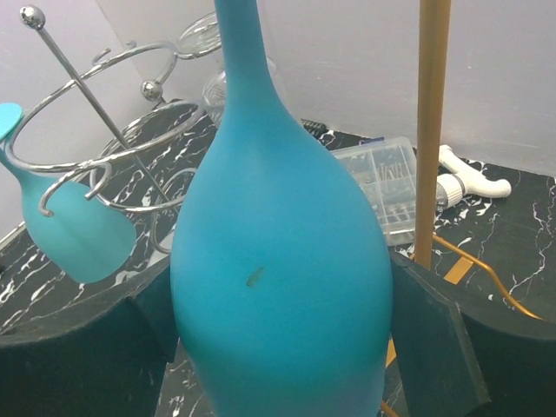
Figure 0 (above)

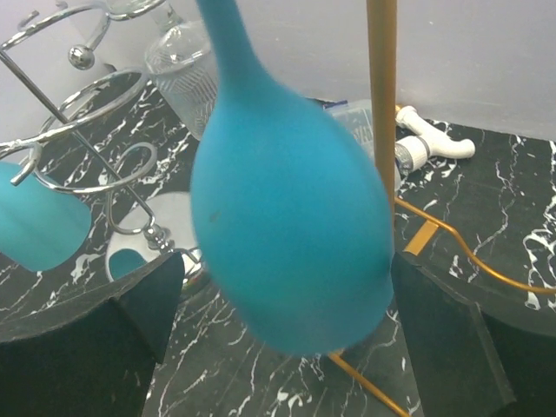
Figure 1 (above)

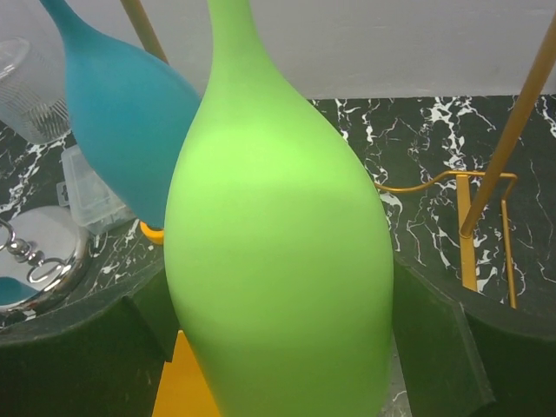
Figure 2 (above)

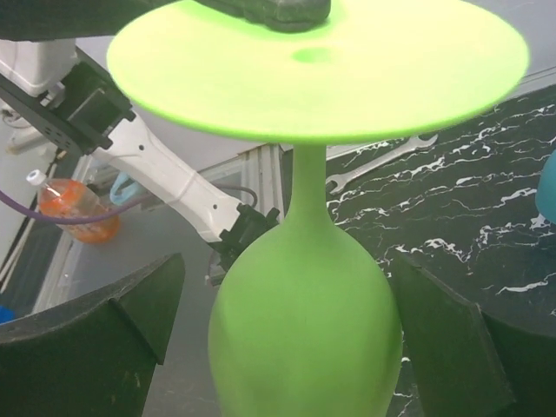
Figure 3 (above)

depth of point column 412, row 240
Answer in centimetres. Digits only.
57.4
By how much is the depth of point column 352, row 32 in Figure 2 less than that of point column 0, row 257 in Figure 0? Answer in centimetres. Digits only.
12.3
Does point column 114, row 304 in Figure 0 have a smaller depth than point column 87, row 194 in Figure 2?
yes
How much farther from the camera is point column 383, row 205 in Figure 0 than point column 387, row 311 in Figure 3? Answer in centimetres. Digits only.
29.0
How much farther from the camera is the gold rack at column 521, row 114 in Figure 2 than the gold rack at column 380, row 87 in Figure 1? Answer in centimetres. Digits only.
7.8
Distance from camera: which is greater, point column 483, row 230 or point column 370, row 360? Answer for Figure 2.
point column 483, row 230
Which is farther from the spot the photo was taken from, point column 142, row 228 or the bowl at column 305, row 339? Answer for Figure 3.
point column 142, row 228
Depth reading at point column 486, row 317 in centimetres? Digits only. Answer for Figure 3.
7.8
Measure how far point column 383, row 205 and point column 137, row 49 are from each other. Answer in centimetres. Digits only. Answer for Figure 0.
28.5
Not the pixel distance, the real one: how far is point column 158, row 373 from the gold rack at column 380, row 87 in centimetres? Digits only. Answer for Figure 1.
33.9
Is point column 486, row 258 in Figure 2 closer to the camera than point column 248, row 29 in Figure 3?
no
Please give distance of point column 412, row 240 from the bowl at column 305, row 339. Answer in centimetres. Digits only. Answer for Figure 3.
50.7
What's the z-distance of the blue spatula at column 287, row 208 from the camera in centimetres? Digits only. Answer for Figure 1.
9.6
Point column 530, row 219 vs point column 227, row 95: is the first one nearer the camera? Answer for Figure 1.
no
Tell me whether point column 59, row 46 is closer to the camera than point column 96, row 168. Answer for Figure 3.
yes
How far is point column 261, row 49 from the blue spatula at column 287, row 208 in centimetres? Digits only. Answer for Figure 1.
47.9
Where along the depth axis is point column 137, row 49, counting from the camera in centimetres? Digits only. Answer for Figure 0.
33.5
